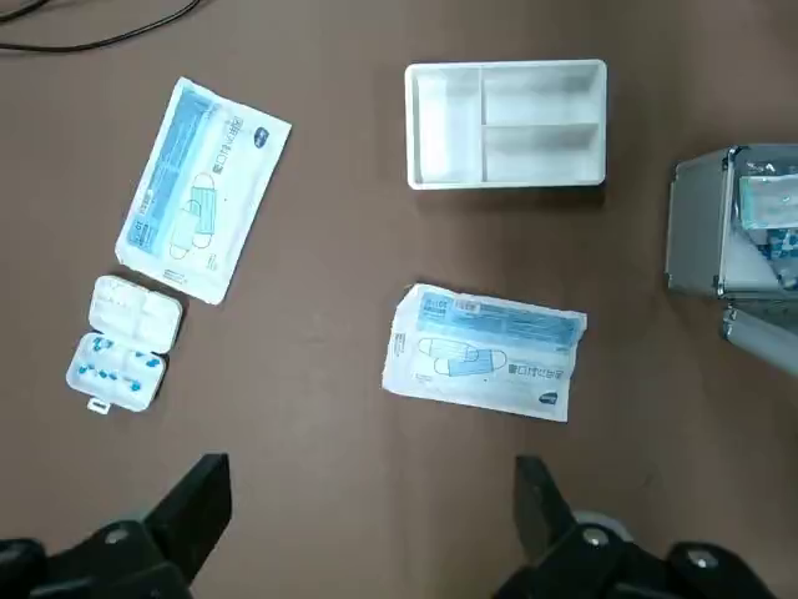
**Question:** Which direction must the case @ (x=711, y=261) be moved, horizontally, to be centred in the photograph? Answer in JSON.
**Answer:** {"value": "left"}

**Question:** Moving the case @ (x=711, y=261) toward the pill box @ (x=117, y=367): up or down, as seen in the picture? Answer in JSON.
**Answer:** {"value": "down"}

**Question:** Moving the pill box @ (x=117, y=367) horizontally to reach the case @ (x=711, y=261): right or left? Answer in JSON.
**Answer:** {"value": "right"}

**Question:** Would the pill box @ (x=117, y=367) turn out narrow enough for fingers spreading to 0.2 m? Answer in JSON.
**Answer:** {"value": true}

